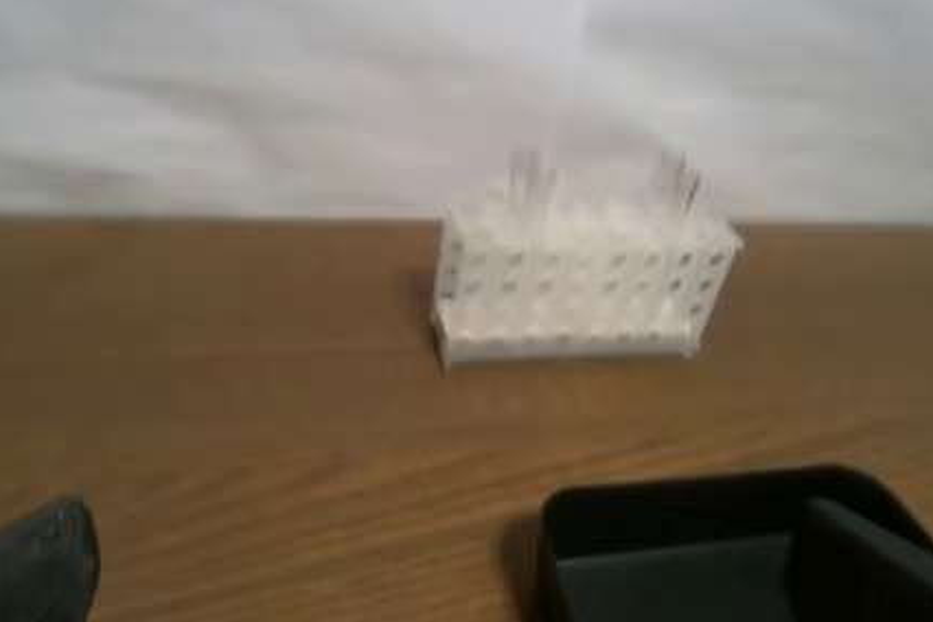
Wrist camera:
> what's the side-to-side gap from the fingers to the rack at column 581, row 288
1) left: 2.7 inches 2) right: 2.7 inches
2
> How far in front of the end effector tip, along its axis, is the rack at column 581, row 288?
1) 61.6 inches 2) 28.3 inches 3) 13.0 inches
3
